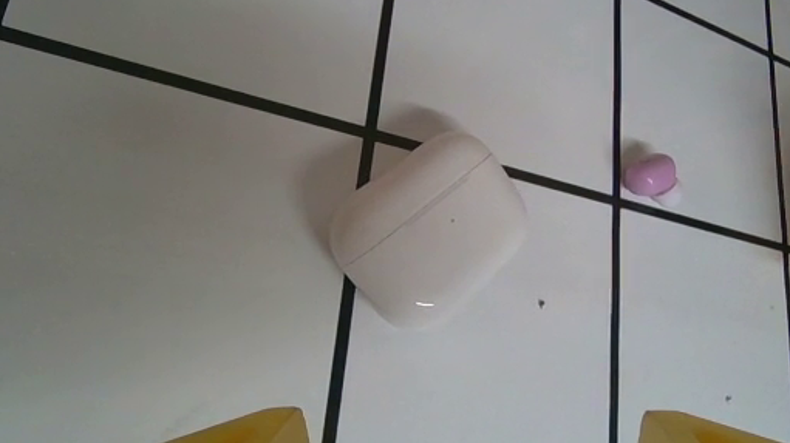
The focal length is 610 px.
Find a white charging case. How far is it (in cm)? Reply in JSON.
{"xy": [429, 229], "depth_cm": 17.2}
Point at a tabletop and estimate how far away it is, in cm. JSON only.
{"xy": [158, 182], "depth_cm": 16.0}
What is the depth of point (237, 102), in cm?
17.5
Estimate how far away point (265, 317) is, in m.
0.165
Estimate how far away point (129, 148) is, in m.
0.159
